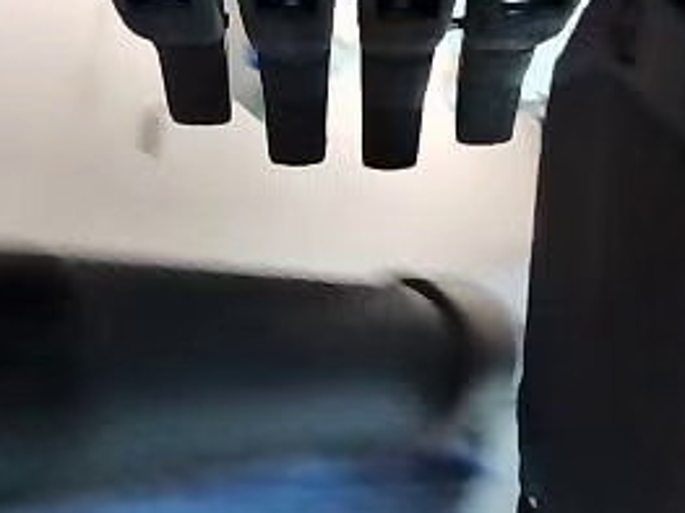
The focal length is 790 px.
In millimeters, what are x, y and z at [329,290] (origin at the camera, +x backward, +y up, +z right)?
(-114, -5, -2)

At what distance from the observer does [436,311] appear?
11.8 cm

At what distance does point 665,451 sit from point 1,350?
6.6 cm

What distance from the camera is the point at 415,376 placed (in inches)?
4.55

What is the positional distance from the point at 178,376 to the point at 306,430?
0.02 meters

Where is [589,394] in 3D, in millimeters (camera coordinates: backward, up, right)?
(-78, -14, 24)

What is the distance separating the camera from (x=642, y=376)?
6.9cm

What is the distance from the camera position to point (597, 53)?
0.231ft

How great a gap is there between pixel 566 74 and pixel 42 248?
0.206 ft

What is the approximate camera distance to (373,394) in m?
0.11

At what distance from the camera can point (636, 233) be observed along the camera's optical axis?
0.07 meters

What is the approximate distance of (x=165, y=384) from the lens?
0.09 m

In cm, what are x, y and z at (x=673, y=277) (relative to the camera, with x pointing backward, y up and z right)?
(-6.3, -0.2, 2.6)

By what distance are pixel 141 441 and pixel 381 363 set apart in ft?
0.12

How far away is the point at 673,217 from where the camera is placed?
62 millimetres

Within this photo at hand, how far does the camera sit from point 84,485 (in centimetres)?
9.1
